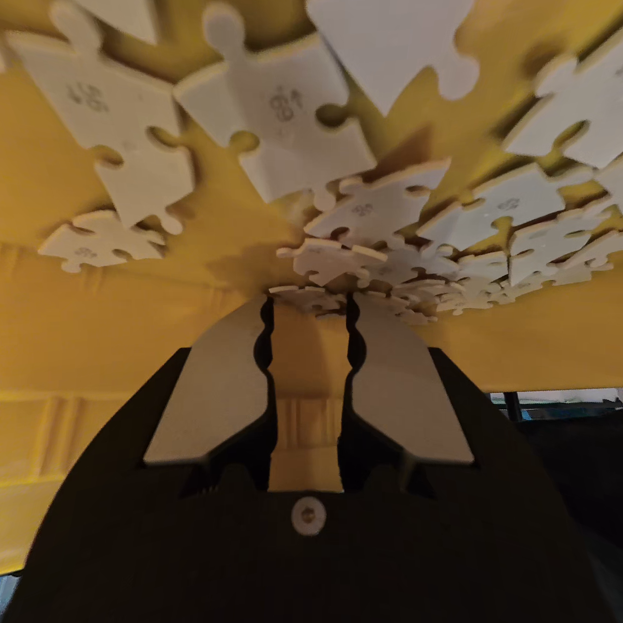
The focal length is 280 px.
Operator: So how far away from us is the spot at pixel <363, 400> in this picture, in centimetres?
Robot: 7.4 cm.
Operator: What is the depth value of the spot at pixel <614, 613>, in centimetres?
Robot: 16.6 cm from the camera.
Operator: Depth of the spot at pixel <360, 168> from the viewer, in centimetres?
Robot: Estimated at 6.1 cm.
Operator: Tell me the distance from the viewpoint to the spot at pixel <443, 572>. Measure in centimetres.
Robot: Close to 4.2 cm.
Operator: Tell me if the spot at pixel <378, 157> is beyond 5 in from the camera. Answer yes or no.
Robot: No.
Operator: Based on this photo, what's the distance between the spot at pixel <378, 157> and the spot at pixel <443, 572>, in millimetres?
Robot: They're about 76 mm apart.
